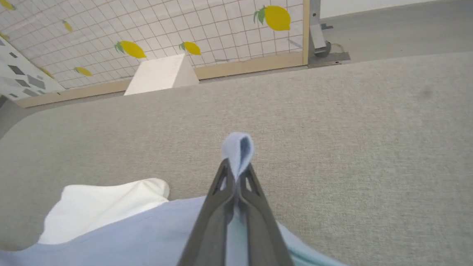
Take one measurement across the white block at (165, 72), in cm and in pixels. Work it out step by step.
Real span: about 25.0 cm
Endpoints: (133, 77), (193, 68)
Span in the image = sqrt((193 - 133)^2 + (77 - 68)^2) = 61 px
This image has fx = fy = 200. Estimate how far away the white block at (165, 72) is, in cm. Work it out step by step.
Distance from the camera = focal length * real span / span in the image = 200 * 25.0 / 61 = 82.0 cm
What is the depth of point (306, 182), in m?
0.191
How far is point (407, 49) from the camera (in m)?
0.684
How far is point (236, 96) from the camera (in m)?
0.287
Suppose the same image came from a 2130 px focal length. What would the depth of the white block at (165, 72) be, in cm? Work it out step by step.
Distance from the camera = focal length * real span / span in the image = 2130 * 25.0 / 61 = 873.0 cm
